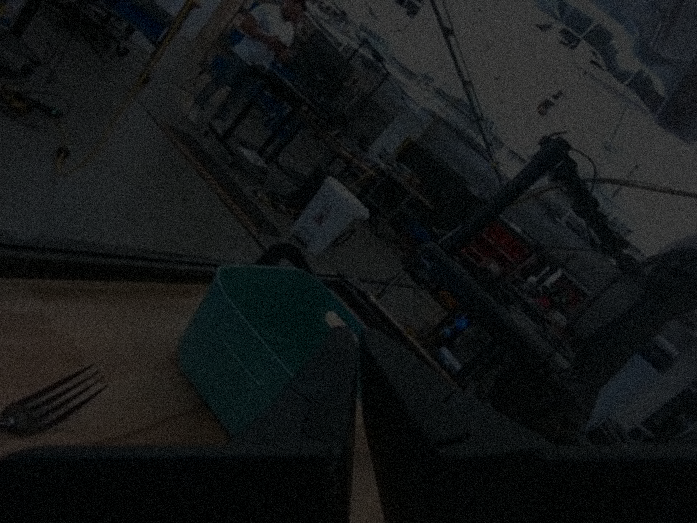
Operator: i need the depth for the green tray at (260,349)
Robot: Maybe 32 centimetres.
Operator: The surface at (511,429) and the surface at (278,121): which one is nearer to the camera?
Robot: Looks like the surface at (511,429).
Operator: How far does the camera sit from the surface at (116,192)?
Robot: About 254 centimetres from the camera.
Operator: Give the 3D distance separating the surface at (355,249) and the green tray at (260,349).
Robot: My estimate is 457 centimetres.
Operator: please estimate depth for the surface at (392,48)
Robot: About 473 centimetres from the camera.
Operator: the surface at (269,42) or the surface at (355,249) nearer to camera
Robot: I'd say the surface at (269,42).
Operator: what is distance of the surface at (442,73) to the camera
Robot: Maybe 471 centimetres.
